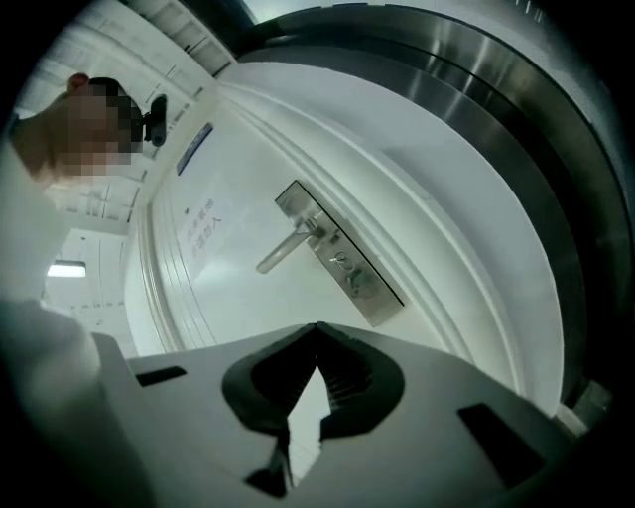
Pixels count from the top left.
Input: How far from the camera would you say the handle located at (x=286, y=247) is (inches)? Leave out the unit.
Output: 9.3
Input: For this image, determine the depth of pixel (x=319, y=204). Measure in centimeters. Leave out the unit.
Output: 28.5
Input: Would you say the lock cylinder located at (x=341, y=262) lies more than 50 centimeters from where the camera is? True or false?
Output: false
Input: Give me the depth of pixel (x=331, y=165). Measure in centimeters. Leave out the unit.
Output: 24.6
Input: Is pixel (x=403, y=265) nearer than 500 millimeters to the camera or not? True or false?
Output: true
